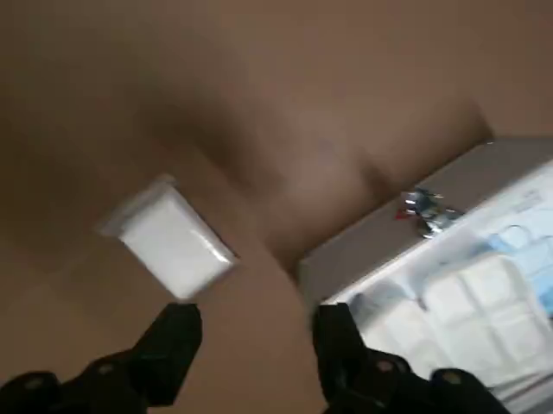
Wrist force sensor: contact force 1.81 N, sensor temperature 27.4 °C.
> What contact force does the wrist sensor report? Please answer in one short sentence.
The wrist sensor reports a contact force of 1.81 N.
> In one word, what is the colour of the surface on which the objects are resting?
Brown
> camera to the kit @ (449, 285) distance pls
In cm, please. Tell me briefly.
I'd estimate 27.3 cm.
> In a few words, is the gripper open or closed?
Open, with its fingers apart
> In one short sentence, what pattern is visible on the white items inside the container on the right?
The white items show creases that divide them into rectangular sections.
